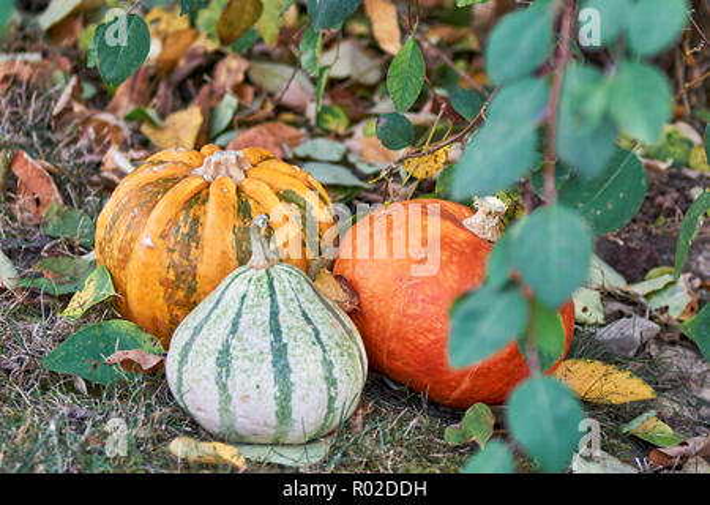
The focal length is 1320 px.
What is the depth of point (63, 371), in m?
0.96
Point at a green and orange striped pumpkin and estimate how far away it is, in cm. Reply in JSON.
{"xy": [201, 228], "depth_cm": 99.5}
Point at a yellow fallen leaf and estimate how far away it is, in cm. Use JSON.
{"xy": [603, 382], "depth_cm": 102.3}
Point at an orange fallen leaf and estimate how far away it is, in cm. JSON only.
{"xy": [269, 138], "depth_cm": 131.6}
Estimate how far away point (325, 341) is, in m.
0.92
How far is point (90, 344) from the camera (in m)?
0.98
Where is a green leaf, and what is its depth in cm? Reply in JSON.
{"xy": [100, 349], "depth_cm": 97.9}
